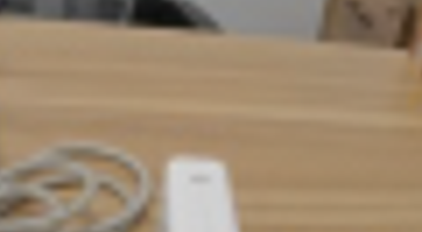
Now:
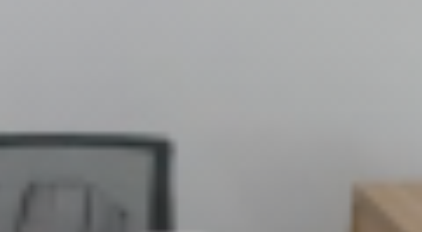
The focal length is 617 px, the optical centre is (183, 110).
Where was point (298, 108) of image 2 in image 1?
out of view
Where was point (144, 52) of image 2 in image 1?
out of view
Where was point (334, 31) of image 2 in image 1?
out of view
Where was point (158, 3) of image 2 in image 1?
out of view
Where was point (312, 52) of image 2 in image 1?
out of view
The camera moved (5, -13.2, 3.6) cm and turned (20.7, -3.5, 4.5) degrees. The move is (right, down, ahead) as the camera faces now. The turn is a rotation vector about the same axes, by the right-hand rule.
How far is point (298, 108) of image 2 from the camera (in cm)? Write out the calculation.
In image 1: out of view, so can't triangulate
Depth by eye ~ 170.9 cm
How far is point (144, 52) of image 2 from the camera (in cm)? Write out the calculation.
In image 1: out of view, so can't triangulate
Depth by eye ~ 165.1 cm
